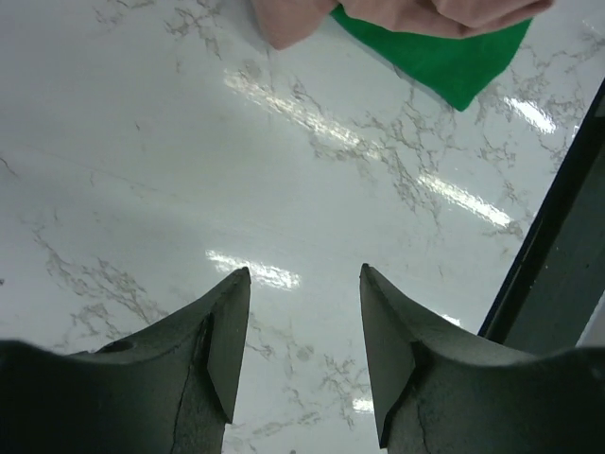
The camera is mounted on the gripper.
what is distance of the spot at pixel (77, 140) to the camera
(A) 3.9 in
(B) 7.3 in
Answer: (B)
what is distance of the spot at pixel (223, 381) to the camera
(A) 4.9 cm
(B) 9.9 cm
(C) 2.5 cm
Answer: (B)
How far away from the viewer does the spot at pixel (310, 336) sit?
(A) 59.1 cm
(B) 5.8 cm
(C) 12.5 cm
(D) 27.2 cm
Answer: (D)
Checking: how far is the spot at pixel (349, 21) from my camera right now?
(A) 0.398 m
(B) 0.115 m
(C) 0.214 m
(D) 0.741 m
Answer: (C)
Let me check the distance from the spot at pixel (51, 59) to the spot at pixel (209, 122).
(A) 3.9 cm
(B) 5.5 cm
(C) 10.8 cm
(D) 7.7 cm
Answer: (D)
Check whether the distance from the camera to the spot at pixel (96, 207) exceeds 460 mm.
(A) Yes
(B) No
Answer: (B)
